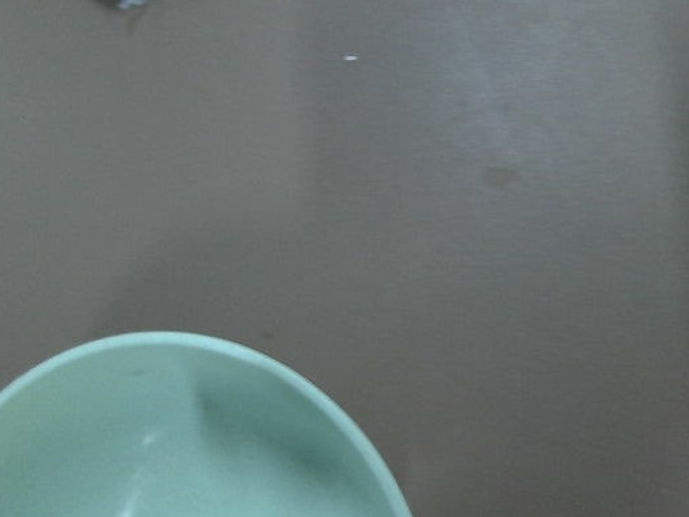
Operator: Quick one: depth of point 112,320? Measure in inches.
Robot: Roughly 10.3 inches.
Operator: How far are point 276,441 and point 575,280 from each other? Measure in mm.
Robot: ~124 millimetres
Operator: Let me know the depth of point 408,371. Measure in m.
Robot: It's 0.234 metres away.
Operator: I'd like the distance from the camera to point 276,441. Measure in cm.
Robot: 20.6 centimetres.
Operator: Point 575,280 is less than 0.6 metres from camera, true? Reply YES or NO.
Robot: YES.
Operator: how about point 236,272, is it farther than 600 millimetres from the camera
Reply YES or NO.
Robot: NO.
